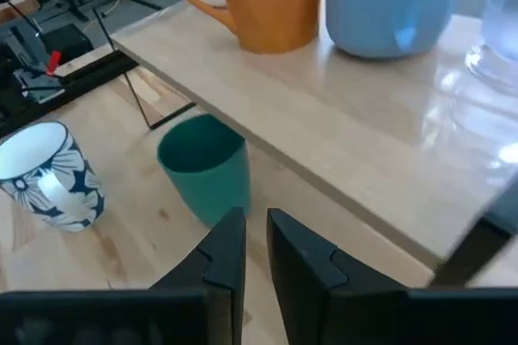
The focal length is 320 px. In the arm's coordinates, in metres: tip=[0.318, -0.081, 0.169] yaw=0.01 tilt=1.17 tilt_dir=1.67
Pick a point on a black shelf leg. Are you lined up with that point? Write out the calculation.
Black shelf leg: pixel (479, 248)
Spot straight below the gripper: (278, 276)
Offset right in the image ≈ 0.068 m
Offset up in the image ≈ -0.010 m (measured parallel to the ground, though from here the point appears above the landing spot)
Image right, in the arm's axes = (cos(yaw), sin(yaw)) = (cos(0.01), sin(0.01)) = (1.000, 0.010)
Image up, in the arm's axes = (-sin(yaw), cos(yaw)) = (-0.010, 1.000)
Move = offset right × image right + offset up × image up = 0.068 × (1.000, 0.010) + (-0.010) × (-0.010, 1.000) = (0.068, -0.009) m
Goal = tip + move = (0.318, -0.081) + (0.068, -0.009) = (0.386, -0.090) m
Distance to move = √(0.068² + (-0.009)²) = 0.069 m
Lined up (within 0.02 m)? 0.069 ≥ 0.02, so no
